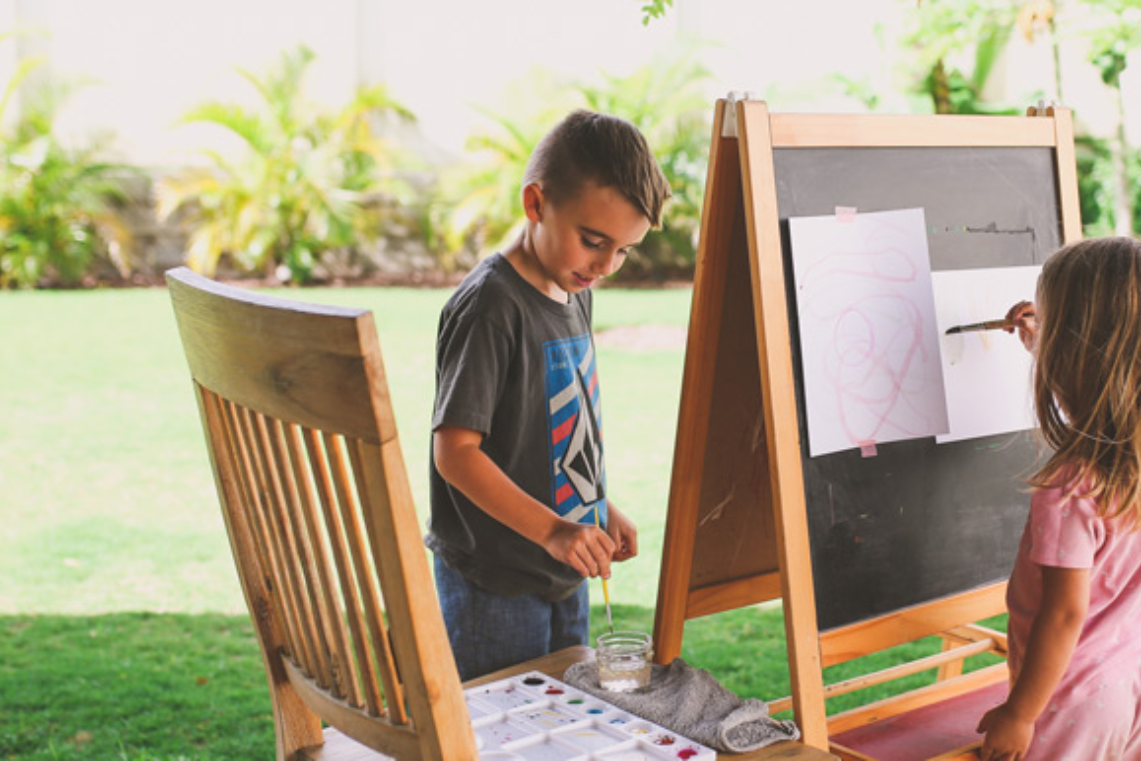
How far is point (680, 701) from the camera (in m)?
1.807
